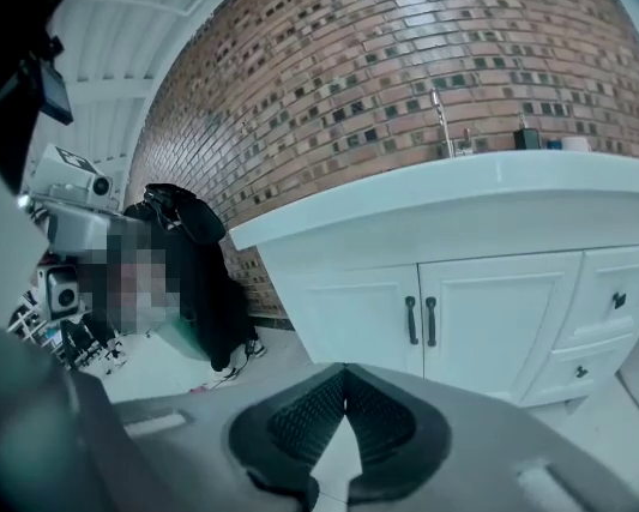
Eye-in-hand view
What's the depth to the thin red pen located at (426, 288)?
I don't see the thin red pen anywhere in the frame.

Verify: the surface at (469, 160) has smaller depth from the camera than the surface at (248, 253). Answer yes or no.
yes

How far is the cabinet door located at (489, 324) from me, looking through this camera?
8.8 inches

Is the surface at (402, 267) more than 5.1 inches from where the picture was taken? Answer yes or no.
yes

